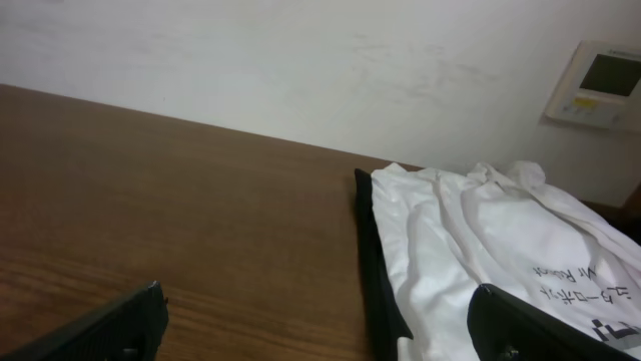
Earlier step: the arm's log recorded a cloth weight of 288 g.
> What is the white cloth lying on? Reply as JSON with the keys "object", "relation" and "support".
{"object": "white cloth", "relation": "on", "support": "brown wooden surface"}
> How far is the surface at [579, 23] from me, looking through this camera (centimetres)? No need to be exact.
Its depth is about 49 centimetres.
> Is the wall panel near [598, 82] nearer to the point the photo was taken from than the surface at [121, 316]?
Nope.
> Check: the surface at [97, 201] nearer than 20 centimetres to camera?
Nope.
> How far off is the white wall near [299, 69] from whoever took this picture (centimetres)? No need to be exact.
It's about 57 centimetres away.
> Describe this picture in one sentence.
A white cloth with dark printed writing and a black edge lies on a brown wooden surface by a pale wall, with two dark gripper fingers at the bottom of the view.
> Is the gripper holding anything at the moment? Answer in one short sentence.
No, the gripper is open and there is nothing between its fingers.
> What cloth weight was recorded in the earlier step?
288 g
